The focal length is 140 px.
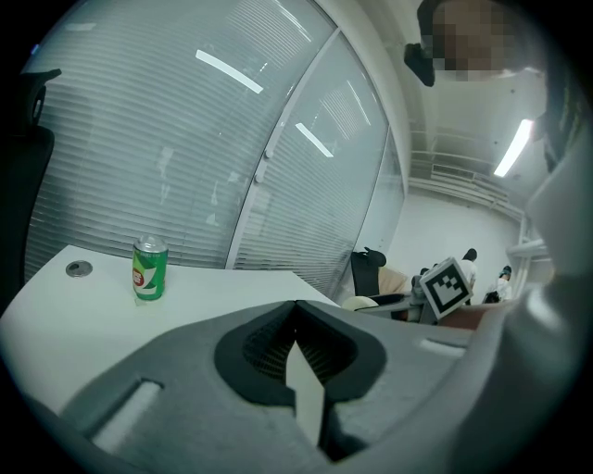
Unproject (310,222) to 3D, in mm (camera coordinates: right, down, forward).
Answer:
(72, -63, 742)

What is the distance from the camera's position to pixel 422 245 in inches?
98.89

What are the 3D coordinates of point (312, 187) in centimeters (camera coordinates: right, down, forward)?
(7.6, -23.4, 67.2)

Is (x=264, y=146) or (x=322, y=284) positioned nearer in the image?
(x=264, y=146)

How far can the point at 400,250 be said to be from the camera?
2.756 metres

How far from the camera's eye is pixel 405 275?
2.170 m

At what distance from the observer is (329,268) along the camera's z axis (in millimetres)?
1063

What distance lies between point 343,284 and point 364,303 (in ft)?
4.316

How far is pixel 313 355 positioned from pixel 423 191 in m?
4.144

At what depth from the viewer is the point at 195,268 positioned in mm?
360

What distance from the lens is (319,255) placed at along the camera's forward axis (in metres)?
0.898

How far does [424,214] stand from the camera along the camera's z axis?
8.421 ft

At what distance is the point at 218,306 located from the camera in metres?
0.263

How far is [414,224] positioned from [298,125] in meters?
3.468

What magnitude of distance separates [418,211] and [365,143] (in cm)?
290.6

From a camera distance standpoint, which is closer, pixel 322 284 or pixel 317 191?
pixel 317 191

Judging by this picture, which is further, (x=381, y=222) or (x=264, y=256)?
(x=381, y=222)
